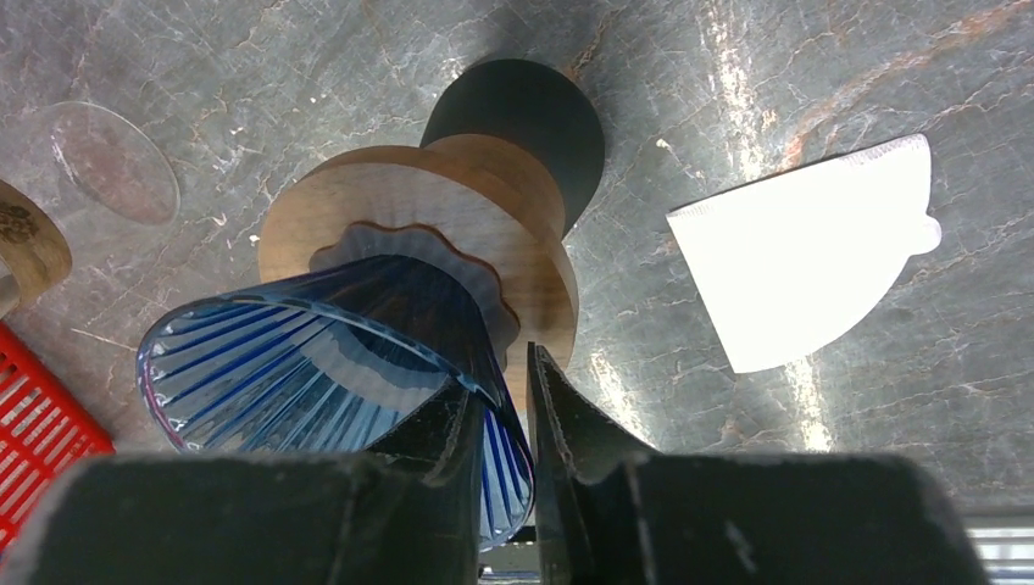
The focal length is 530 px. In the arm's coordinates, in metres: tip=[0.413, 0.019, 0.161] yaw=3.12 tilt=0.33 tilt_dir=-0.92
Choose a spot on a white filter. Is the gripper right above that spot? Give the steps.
White filter: pixel (799, 243)
Going straight down, the gripper lands at: (571, 156)
Offset right in the picture ≈ 0.120 m
Offset up in the picture ≈ -0.035 m
Picture right, in the arm's axes = (cos(yaw), sin(yaw)) = (cos(3.12), sin(3.12)) = (-1.000, 0.022)
Picture up, in the arm's axes = (-sin(yaw), cos(yaw)) = (-0.022, -1.000)
Move = offset right · picture right + offset up · picture up = 0.120 · (-1.000, 0.022) + (-0.035) · (-0.022, -1.000) = (-0.119, 0.038) m
Target = tip + move = (0.413, 0.019) + (-0.119, 0.038) = (0.294, 0.057) m
Length of the move = √((-0.119)² + 0.038²) = 0.125 m
Lined up (within 0.02 m)? 0.125 ≥ 0.02, so no
